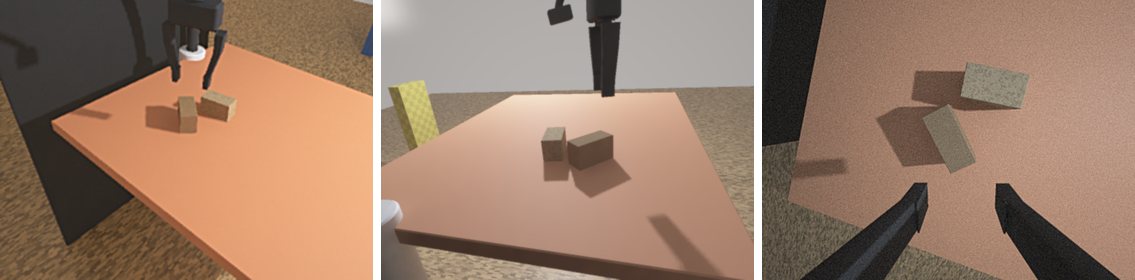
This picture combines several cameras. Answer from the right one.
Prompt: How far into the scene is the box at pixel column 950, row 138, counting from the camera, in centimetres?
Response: 21.8

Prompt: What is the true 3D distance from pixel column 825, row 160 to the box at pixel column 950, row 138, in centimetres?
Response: 23.9

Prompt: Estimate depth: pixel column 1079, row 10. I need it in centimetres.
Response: 22.0

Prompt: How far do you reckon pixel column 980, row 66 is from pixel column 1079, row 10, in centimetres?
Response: 17.3

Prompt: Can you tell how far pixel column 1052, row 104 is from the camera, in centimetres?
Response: 24.4

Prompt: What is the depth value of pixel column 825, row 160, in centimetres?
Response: 30.3

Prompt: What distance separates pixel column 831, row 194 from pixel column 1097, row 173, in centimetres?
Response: 47.2

